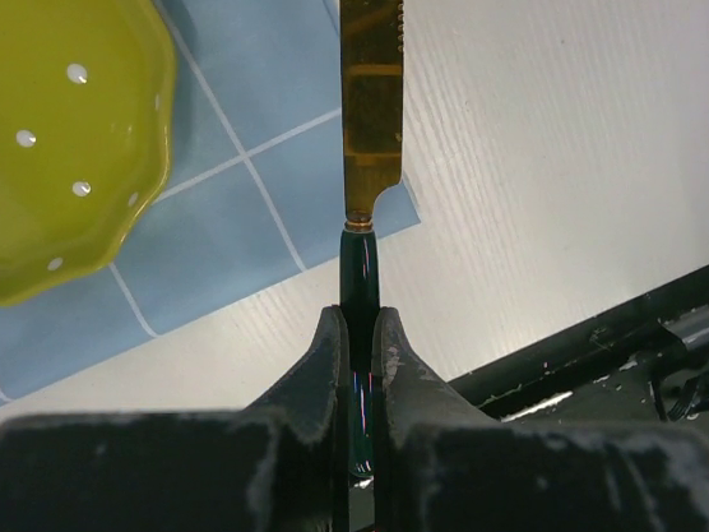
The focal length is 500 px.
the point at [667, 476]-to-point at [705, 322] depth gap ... 27.6cm
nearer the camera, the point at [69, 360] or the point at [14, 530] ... the point at [14, 530]
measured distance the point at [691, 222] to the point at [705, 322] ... 7.7cm
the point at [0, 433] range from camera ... 3.5cm
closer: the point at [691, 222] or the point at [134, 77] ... the point at [134, 77]
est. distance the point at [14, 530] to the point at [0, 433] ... 0.7cm
